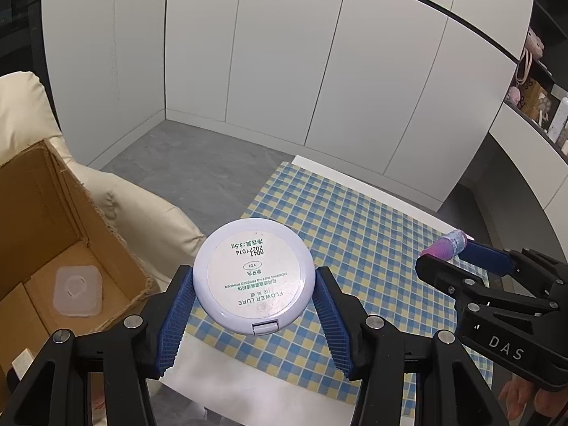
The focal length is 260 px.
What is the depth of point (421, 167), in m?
1.164
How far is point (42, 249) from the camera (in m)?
0.330
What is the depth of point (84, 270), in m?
0.338
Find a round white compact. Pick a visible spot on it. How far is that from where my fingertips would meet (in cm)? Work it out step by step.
Where the fingertips would meet: at (251, 273), depth ≈ 13.1 cm
Round white compact: at (254, 275), depth ≈ 11.2 cm
Ahead = object depth − fingertip depth = 11.2 − 13.1 = -1.9 cm
Right of the fingertips ≈ 0.1 cm
Down from the fingertips ≈ -0.5 cm
Distance = √(ahead² + right² + down²) = √((-1.9)² + 0.1² + (-0.5)²) = 2.0 cm
